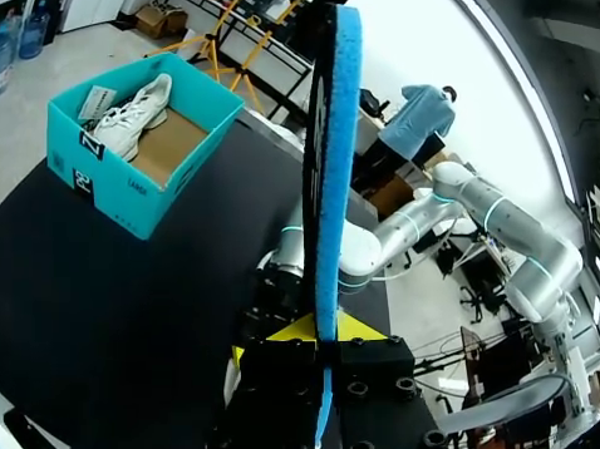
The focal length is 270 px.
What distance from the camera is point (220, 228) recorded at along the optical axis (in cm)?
57.3

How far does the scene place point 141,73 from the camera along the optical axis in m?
0.495

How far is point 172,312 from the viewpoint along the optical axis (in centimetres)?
40.1

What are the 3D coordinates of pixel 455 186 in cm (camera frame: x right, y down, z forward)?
(40.6, -9.8, 60.8)

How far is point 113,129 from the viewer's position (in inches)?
16.48

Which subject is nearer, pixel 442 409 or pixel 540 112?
pixel 442 409

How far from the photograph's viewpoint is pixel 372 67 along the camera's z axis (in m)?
2.538

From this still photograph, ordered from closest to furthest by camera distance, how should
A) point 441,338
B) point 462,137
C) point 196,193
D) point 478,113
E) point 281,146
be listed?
point 196,193 → point 281,146 → point 441,338 → point 478,113 → point 462,137

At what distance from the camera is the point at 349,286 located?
1.874 feet

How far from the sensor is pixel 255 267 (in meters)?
0.574

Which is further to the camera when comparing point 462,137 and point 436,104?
point 462,137

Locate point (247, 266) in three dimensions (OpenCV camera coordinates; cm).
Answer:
(-11.4, 9.1, 56.4)

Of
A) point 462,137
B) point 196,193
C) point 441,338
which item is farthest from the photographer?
point 462,137

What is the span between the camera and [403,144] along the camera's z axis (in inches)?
91.76

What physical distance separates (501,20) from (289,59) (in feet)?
8.100

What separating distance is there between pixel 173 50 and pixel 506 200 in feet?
10.051

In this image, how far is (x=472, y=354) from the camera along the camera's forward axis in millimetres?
995

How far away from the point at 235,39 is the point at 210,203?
302.6 cm

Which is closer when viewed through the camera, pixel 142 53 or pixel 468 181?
pixel 468 181

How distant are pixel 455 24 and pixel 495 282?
3626 millimetres

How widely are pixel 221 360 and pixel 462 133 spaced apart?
3553mm

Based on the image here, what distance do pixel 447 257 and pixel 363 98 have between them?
2.493m

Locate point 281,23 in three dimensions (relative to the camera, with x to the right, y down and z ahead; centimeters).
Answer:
(-23.4, -191.7, 200.8)
